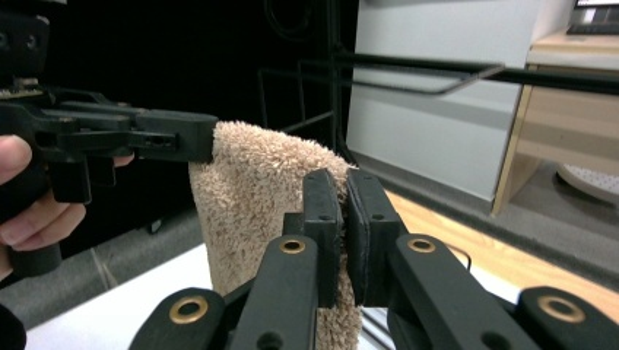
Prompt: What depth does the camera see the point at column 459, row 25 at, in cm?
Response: Its depth is about 122.6 cm.

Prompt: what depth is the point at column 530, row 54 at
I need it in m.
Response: The camera is 1.094 m from the point at column 530, row 54.

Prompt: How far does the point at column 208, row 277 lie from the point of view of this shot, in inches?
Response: The camera is 16.9 in from the point at column 208, row 277.

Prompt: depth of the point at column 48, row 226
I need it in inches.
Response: About 7.1 in.

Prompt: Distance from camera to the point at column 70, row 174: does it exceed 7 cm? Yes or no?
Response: Yes.

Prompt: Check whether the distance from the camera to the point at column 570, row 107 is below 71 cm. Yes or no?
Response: No.

